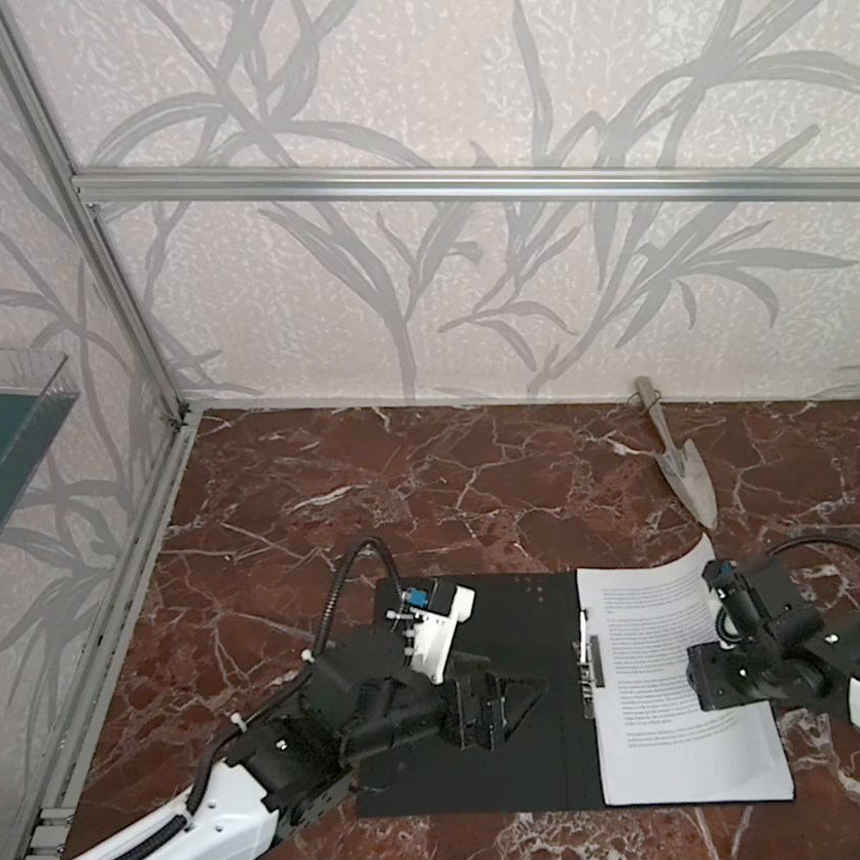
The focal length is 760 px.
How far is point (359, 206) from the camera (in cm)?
101.0
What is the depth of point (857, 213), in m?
1.025
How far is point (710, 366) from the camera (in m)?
1.239
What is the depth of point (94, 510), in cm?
106.3
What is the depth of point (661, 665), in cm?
94.2
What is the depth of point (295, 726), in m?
0.635
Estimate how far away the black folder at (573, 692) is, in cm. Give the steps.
Endpoints: (570, 572), (576, 811)
Real span: about 30.2 cm
Span in pixels = sqrt((576 - 570)^2 + (811 - 572)^2) = 239 px
Depth = focal length * real span / span in pixels = 760 * 30.2 / 239 = 96.0 cm
